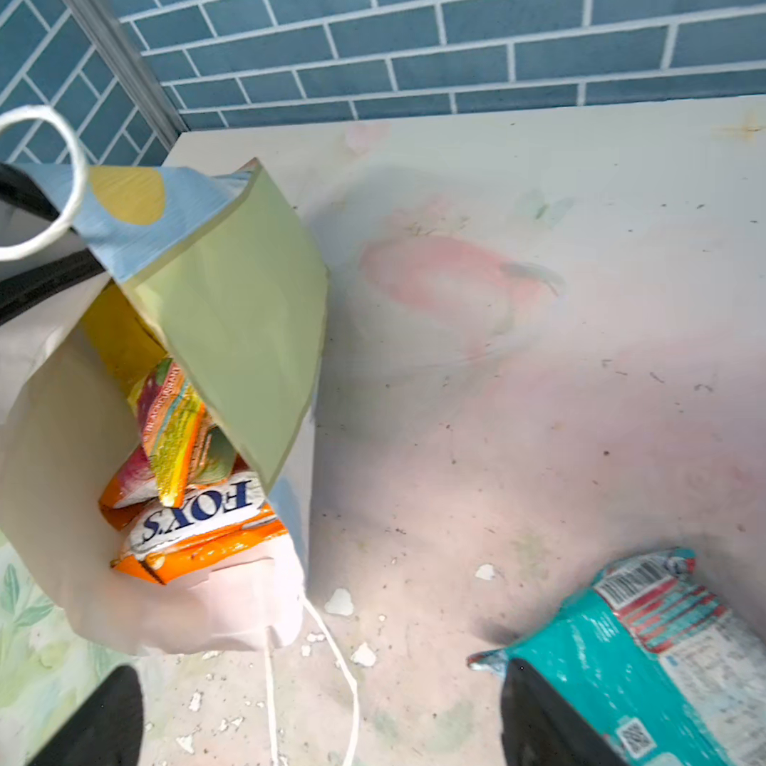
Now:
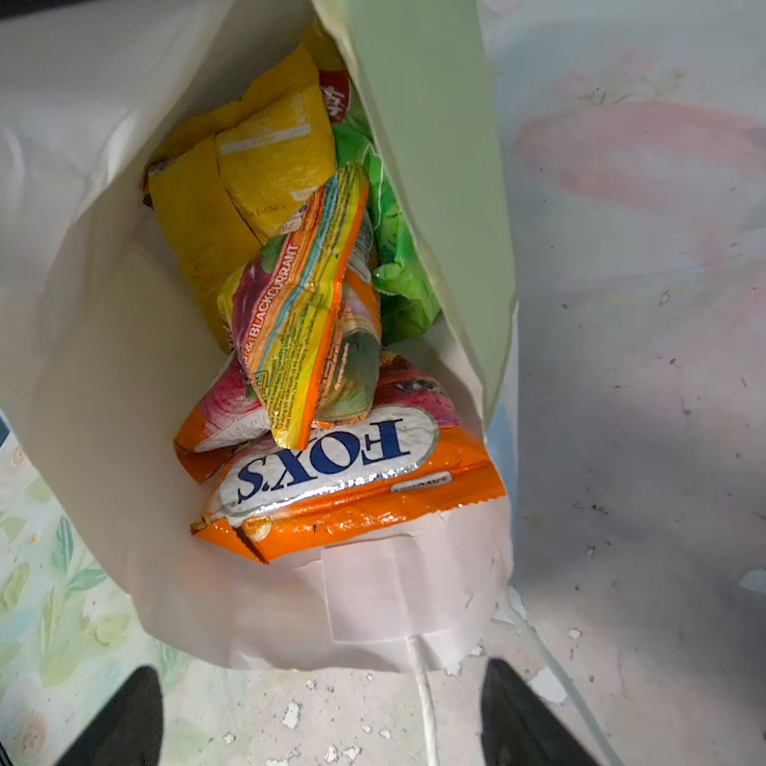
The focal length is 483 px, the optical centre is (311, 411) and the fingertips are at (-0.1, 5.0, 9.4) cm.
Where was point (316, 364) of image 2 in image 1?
[187, 450]
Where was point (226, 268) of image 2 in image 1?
[138, 368]
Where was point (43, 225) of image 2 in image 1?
[7, 388]
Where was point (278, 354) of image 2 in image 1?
[163, 444]
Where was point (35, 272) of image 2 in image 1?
[1, 412]
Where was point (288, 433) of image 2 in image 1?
[169, 496]
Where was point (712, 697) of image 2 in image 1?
[456, 650]
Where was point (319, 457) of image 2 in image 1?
[196, 509]
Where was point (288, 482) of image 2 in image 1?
[176, 527]
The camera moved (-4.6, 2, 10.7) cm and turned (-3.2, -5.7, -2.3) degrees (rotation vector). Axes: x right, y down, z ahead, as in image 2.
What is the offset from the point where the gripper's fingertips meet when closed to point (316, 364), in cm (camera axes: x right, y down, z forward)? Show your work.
In image 1: (187, 450)
Lens distortion: small
Corrected for the turn = (187, 450) rotated by (3.2, 5.7, 2.3) degrees = (236, 418)
Shift in x = 236 - 316 = -80 px
Pixels from centre = 236 - 311 = -75 px
Depth = (focal length * move right - pixels from centre * move ahead) / shift = (483 * (-4.6) - (-75) * 10.7) / (-80) = (-2221.8 - (-802.5)) / (-80) = -1419.3 / (-80) = 17.7 cm
Right of the camera = (x - centre x) * depth / focal length = (316 - 311) * 17.7 / 483 = 0.2 cm
Down from the camera = (y - centre y) * depth / focal length = (364 - 411) * 17.7 / 483 = -1.7 cm
From the fingertips = (right, down, depth) - fingertips = (0.2, -1.7, 17.7) - (-0.1, 5.0, 9.4) = (0.3, -6.7, 8.3) cm
Would closing now pinch that exact spot? no
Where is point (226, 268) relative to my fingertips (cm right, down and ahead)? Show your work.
In image 1: (138, 368)
Lens distortion: small
Corrected for the turn = (138, 368) rotated by (3.2, 5.7, 2.3) degrees = (192, 336)
Shift in y = 336 - 268 = 68 px
Pixels from centre = 336 - 411 = -75 px
Depth = (focal length * move down - pixels from centre * move ahead) / shift = (483 * 2 - (-75) * 10.7) / 68 = (966 - (-802.5)) / 68 = 1768.5 / 68 = 26.0 cm
Right of the camera ~ -4.6 cm
Down from the camera ~ -7.2 cm
From the fingertips = (right, down, depth) - fingertips = (-4.6, -7.2, 26.0) - (-0.1, 5.0, 9.4) = (-4.5, -12.2, 16.6) cm
Would closing now pinch that exact spot? no
